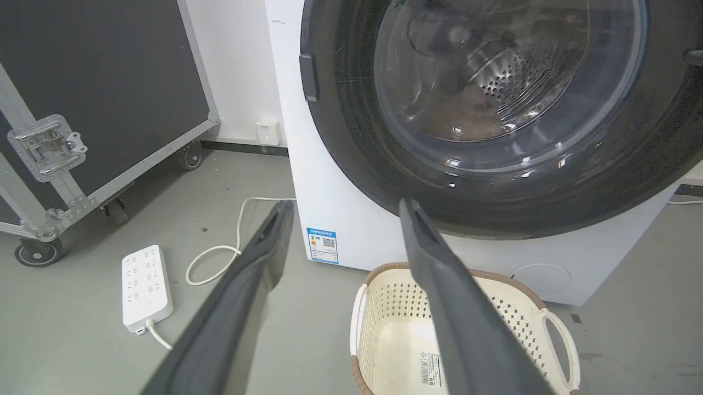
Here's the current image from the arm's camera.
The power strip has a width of 4.3 inches.
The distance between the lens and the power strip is 23.2 inches.
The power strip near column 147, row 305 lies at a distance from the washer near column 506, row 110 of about 32.1 inches.
